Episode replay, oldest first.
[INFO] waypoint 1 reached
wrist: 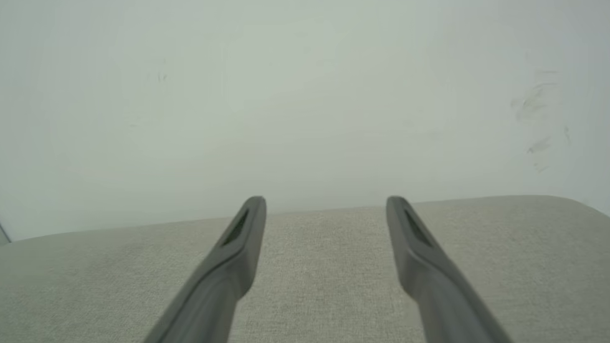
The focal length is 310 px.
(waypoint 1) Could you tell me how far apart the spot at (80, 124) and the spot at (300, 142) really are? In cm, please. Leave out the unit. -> 51.8
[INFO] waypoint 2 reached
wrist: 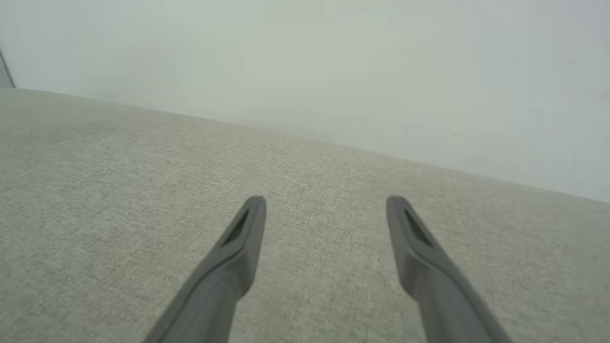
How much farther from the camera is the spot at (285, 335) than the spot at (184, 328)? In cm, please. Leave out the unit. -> 6.2
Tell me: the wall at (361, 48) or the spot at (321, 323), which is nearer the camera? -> spot at (321, 323)
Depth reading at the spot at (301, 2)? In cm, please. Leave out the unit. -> 44.7
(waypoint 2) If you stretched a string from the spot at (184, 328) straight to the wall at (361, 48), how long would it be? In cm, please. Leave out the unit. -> 44.0
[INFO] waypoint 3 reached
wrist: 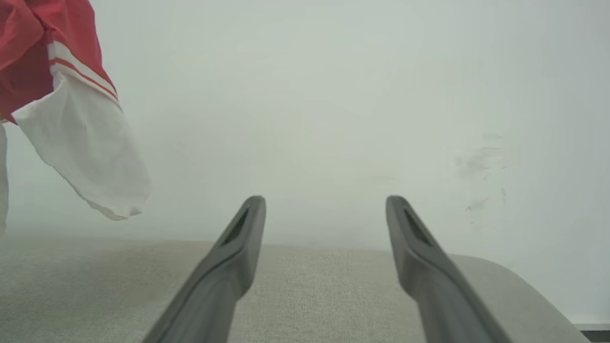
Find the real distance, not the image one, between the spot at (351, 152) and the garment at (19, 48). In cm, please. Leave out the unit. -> 47.6
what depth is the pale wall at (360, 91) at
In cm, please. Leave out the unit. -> 56.1
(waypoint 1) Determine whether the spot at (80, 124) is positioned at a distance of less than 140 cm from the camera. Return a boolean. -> true
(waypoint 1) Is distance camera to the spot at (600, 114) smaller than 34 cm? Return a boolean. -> false
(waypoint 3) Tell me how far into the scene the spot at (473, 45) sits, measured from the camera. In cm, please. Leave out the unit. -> 52.9
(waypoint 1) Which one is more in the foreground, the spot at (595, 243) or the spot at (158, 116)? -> spot at (595, 243)
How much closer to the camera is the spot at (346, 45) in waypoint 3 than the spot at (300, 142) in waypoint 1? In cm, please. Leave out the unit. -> 11.9
